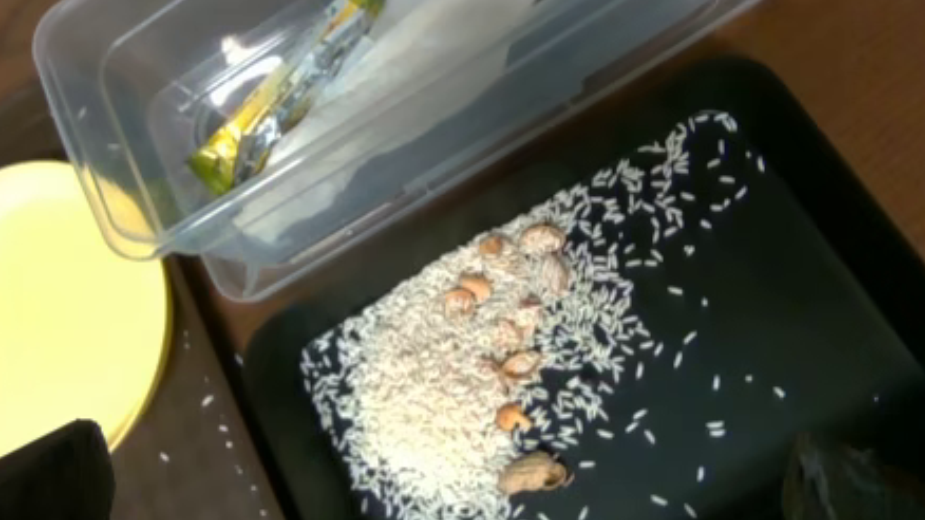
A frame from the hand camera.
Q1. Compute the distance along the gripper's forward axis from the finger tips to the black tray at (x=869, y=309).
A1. Close to 18 cm.

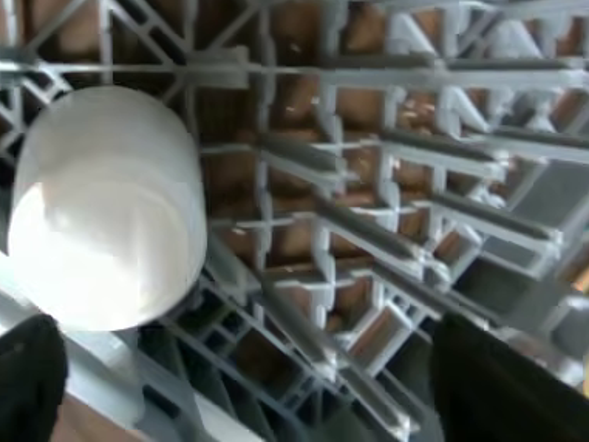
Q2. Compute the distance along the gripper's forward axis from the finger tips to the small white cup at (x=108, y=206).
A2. Close to 5 cm.

